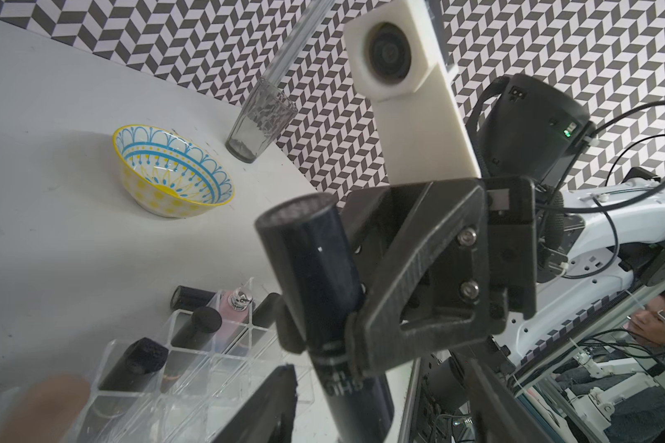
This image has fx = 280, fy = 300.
Query: does the tool need to go right to center on the patterned bowl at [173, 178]
Result: nope
Query: From where this photo was taken, how far away is the patterned bowl? Tell me briefly.
Result: That's 357mm.
